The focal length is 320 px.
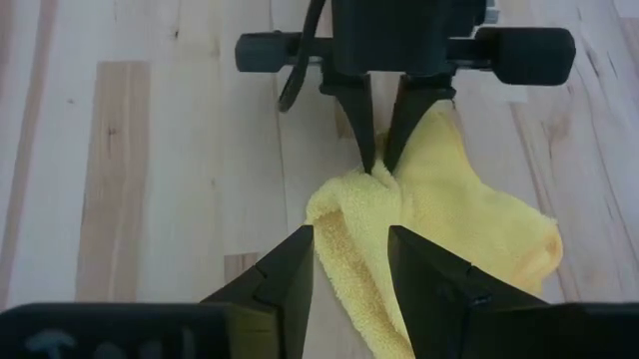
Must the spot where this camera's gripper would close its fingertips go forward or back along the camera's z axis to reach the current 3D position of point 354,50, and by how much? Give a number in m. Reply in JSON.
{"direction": "forward", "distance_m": 0.040}

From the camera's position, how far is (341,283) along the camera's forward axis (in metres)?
0.214

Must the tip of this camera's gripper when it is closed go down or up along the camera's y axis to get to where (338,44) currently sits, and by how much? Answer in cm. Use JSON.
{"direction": "up", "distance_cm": 8.2}

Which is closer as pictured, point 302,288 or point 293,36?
point 302,288

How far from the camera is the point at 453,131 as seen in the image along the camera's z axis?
261mm

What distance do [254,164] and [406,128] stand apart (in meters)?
0.112

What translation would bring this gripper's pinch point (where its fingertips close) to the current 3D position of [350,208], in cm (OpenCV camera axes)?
(0.9, 0.0, 10.7)

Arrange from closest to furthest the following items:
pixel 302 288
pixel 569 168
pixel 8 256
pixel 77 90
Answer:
pixel 302 288 → pixel 8 256 → pixel 77 90 → pixel 569 168

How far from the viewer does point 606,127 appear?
11.23 inches

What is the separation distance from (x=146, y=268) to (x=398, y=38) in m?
0.201

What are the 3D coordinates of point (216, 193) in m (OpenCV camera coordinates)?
(-0.074, 0.009, 0.226)

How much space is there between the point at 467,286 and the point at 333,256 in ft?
0.519

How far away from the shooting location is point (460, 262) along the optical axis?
76 millimetres

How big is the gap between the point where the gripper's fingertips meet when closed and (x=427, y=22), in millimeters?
97

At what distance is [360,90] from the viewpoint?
212 millimetres

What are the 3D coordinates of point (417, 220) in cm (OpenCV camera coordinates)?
(6.8, 2.9, 23.0)

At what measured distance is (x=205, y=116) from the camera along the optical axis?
0.241 metres

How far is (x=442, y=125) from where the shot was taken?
0.259 metres

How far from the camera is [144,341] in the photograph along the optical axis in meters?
0.036

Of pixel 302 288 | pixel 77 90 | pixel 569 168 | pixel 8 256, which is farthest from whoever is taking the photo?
pixel 569 168

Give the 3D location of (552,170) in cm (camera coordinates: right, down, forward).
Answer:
(19.1, -0.9, 26.6)

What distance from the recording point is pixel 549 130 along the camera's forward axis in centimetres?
27.6

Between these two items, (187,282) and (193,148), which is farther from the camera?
(193,148)

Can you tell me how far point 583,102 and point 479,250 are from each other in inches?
7.40

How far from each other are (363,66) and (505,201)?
0.155m

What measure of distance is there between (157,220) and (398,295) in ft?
0.592
